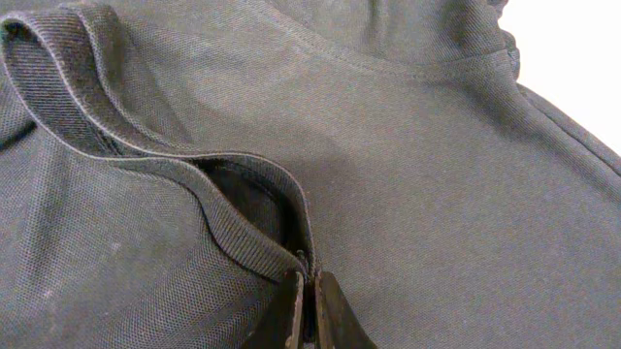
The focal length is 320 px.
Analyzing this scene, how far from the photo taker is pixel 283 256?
117 mm

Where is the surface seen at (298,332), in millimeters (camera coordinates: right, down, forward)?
(-2, 33, 64)

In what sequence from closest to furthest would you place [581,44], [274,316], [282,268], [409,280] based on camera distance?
1. [274,316]
2. [282,268]
3. [409,280]
4. [581,44]

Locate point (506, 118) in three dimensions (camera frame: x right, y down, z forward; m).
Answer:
(0.098, -0.027, 0.153)

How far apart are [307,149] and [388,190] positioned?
0.138 feet

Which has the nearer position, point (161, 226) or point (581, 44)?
point (161, 226)

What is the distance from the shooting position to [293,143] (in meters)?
0.144

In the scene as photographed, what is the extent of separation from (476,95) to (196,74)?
0.134 meters

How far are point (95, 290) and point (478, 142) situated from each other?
17.9 centimetres

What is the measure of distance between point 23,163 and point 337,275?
0.132 m

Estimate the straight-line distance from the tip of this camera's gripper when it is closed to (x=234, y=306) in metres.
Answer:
0.041

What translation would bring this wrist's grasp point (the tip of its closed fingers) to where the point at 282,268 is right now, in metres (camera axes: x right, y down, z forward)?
(-0.009, 0.001, 0.023)

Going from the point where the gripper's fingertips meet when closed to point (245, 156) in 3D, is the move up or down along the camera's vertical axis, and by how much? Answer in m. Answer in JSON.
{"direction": "up", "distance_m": 0.041}

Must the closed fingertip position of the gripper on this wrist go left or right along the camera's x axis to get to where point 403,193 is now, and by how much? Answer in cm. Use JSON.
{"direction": "right", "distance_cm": 4.5}

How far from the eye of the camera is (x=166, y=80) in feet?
0.466

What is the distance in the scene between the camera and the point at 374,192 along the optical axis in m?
0.145

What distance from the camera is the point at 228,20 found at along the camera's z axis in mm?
148

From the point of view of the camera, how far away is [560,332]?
0.464 ft

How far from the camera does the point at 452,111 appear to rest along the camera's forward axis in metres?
0.156

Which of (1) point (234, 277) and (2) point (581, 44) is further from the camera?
(2) point (581, 44)

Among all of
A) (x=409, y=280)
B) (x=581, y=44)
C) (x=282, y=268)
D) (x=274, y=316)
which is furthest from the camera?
(x=581, y=44)

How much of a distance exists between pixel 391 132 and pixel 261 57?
2.82 inches

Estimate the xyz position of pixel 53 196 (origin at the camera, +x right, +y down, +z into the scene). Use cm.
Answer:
(-9.7, 0.9, 11.9)

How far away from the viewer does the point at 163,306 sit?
4.59 inches

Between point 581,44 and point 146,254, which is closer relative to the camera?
point 146,254

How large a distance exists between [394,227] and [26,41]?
15.8 cm

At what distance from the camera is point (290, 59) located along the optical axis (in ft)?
0.499
